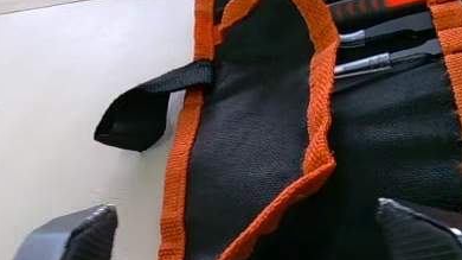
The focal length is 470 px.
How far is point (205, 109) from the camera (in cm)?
18.2
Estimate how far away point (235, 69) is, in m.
0.185
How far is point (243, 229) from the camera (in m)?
0.144
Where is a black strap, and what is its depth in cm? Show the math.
Location: (143, 106)
Endpoints: (112, 146), (185, 65)
Size in pixels = √((185 − 112)² + (146 − 65)²) = 109 px
Real size ≈ 4.5 cm
Distance = focal length × real size / size in pixels = 470 × 4.5 / 109 = 19.4 cm
